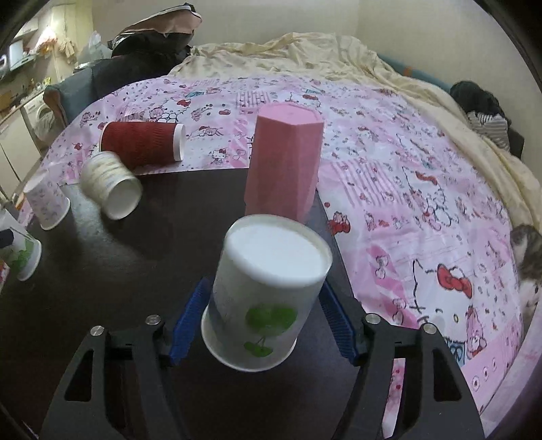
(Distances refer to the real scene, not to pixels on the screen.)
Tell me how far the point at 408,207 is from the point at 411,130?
369 millimetres

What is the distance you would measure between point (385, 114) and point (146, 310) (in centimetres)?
68.1

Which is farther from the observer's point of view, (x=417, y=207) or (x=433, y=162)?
(x=433, y=162)

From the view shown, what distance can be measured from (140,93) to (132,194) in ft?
1.63

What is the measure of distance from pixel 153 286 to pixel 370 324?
17.4 cm

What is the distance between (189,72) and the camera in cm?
72.8

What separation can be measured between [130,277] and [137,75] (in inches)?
39.10

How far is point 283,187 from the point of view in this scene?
157mm

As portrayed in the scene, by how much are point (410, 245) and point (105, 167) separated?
1.184ft

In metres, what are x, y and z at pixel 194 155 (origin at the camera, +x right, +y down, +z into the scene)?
(-0.109, -0.112, 0.308)

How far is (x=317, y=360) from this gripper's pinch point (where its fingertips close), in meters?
0.08

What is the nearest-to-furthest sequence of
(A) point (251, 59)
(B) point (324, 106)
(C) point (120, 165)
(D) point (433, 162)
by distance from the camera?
(C) point (120, 165), (D) point (433, 162), (B) point (324, 106), (A) point (251, 59)

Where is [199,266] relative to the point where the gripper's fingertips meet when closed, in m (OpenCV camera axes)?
(-0.060, 0.002, 0.057)

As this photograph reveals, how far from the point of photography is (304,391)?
0.388ft

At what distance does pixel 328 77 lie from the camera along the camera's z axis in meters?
0.77

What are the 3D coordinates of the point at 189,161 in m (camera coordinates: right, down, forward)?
(-0.111, -0.097, 0.297)

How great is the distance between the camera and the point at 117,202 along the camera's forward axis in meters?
0.20

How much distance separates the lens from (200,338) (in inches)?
5.62

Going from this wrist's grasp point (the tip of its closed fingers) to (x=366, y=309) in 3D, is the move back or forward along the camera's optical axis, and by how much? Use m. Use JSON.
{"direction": "forward", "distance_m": 0.034}

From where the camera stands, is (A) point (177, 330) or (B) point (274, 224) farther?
(B) point (274, 224)

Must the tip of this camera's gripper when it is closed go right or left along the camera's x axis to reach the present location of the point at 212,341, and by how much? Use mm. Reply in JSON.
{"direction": "left", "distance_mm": 31}

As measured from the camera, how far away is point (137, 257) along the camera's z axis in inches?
7.28

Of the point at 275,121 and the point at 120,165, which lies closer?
the point at 275,121

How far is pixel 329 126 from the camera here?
0.36 m

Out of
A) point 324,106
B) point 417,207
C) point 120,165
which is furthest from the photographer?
point 324,106

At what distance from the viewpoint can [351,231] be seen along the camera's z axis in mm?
216

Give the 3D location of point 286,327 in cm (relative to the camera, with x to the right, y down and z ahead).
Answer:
(1.2, 4.9, 9.2)
